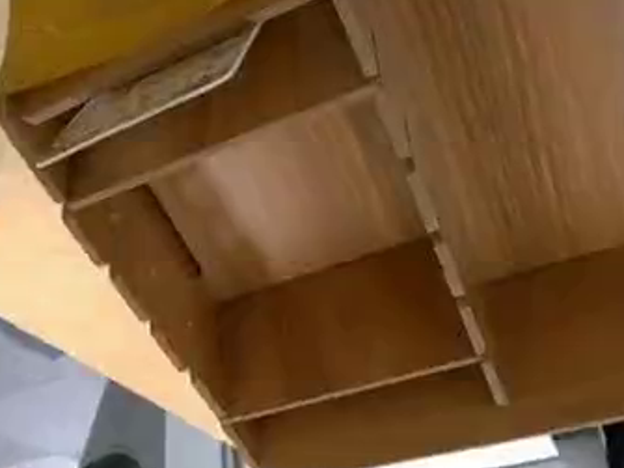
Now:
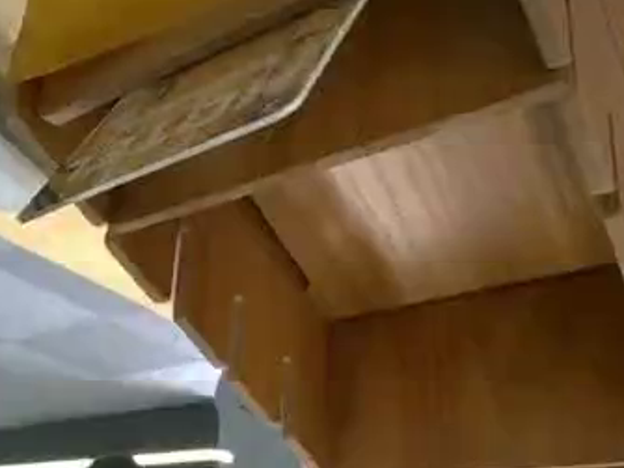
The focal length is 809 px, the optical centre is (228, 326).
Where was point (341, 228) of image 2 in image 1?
[226, 222]
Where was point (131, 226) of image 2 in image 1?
[83, 203]
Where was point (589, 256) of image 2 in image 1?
[403, 232]
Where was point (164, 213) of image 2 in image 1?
[111, 189]
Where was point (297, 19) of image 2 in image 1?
[214, 45]
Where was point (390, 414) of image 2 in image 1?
[270, 363]
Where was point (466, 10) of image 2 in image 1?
[314, 47]
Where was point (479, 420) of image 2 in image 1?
[336, 356]
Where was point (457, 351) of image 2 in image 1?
[316, 311]
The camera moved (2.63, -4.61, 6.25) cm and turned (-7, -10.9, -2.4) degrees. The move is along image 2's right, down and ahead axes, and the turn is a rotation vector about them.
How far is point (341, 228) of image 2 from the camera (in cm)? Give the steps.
Match in image 1: (226, 222)
Lens distortion: small
Without the rotation = (226, 222) rotated by (7, 10.9, 2.4) degrees = (390, 120)
Shift in y = 120 - 228 = -108 px
Pixels from centre = 120 - 326 = -206 px
Depth = (focal length * move down - pixels from centre * move ahead) / shift = (809 * (-4.61) - (-206) * 6.25) / (-108) = (-3729.49 - (-1287.5)) / (-108) = -2441.99 / (-108) = 22.6 cm
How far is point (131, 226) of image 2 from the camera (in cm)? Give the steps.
Match in image 1: (83, 203)
Lens distortion: small
Without the rotation = (83, 203) rotated by (7, 10.9, 2.4) degrees = (244, 99)
Shift in y = 99 - 226 = -127 px
Pixels from centre = 99 - 326 = -227 px
Depth = (focal length * move down - pixels from centre * move ahead) / shift = (809 * (-4.61) - (-227) * 6.25) / (-127) = (-3729.49 - (-1418.75)) / (-127) = -2310.74 / (-127) = 18.2 cm
